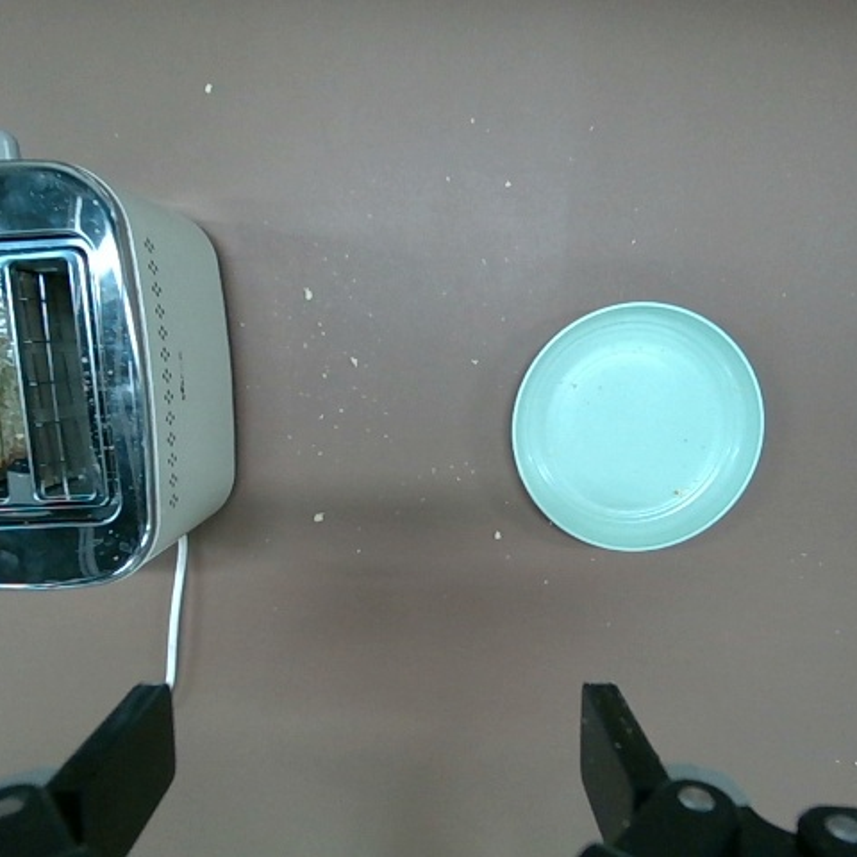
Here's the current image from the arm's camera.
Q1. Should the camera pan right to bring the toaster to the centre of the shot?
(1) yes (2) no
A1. (2) no

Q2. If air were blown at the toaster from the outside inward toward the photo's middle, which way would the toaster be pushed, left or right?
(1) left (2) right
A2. (2) right

